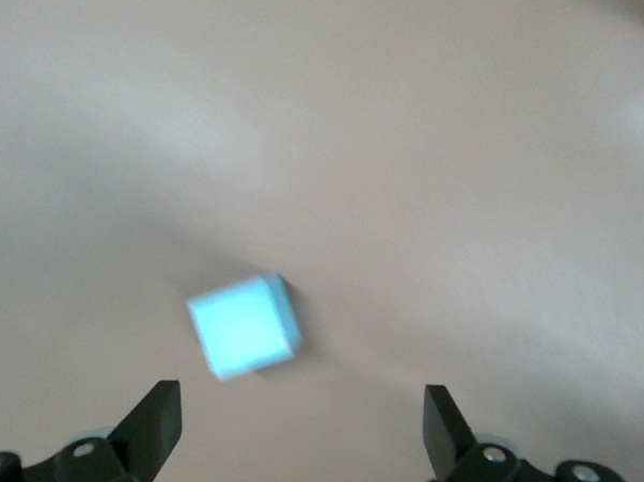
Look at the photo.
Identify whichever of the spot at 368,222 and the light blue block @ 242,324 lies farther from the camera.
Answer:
the spot at 368,222
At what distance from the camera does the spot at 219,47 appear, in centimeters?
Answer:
roughly 37.3 cm
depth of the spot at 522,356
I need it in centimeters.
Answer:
roughly 35.6 cm
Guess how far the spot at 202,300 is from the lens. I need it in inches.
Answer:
roughly 14.7 in
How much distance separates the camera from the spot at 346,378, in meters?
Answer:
roughly 0.365 m
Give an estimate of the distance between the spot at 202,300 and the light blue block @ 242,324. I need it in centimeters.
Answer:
roughly 7.9 cm
